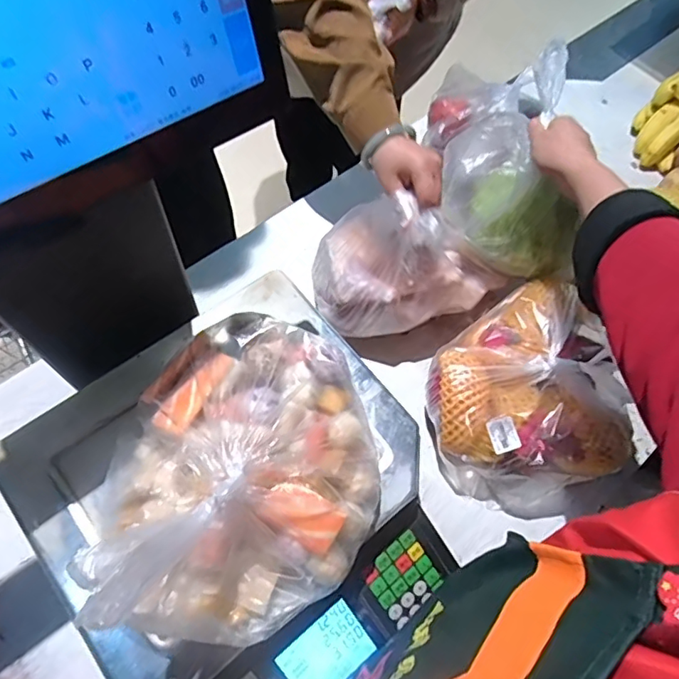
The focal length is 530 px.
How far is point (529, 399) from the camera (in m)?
0.59
